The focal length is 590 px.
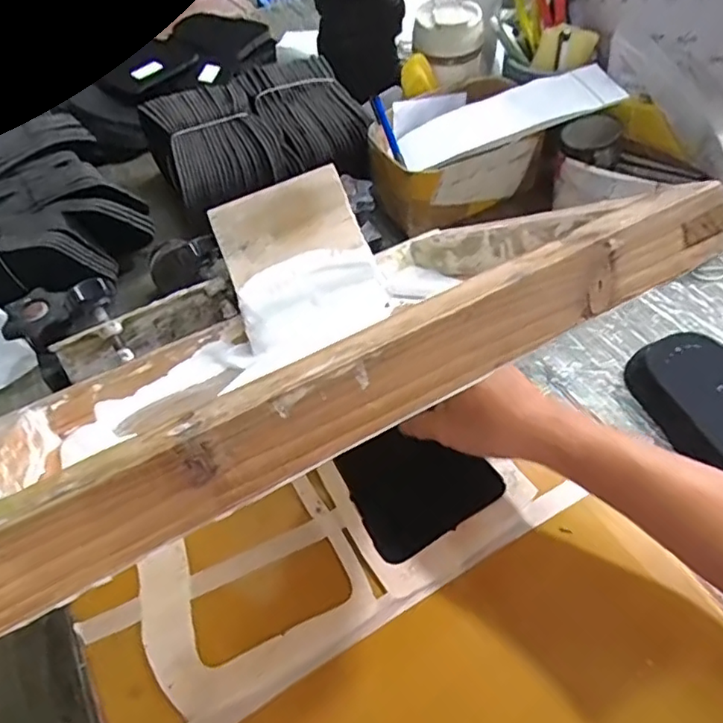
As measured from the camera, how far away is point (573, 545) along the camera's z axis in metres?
0.393

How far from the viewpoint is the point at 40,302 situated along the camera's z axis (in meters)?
0.431

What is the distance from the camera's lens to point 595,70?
0.643 meters

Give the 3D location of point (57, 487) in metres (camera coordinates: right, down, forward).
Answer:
(-0.095, 0.040, 0.185)

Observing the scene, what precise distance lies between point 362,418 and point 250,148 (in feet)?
1.751

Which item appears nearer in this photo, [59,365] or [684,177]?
[59,365]

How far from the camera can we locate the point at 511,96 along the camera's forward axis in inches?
26.67

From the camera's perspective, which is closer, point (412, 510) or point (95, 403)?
point (95, 403)

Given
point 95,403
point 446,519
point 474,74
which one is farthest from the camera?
point 474,74

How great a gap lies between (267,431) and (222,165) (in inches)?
20.82

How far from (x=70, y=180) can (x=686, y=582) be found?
2.088 ft

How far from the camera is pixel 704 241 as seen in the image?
254 millimetres

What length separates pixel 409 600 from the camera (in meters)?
0.375

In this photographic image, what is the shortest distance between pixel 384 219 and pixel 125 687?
518 mm

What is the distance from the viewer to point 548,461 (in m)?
0.354

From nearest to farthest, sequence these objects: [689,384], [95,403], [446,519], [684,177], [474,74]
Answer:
[95,403], [689,384], [446,519], [684,177], [474,74]

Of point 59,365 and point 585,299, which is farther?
point 59,365

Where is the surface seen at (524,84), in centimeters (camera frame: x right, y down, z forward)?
(18.8, -31.9, 67.8)

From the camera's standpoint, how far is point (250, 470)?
19.7 centimetres

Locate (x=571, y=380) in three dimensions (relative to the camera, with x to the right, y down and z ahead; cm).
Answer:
(19.0, 1.7, 53.4)

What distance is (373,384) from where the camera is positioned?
209 millimetres

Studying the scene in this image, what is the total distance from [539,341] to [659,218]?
0.075 m

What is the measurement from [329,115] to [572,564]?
0.543 meters
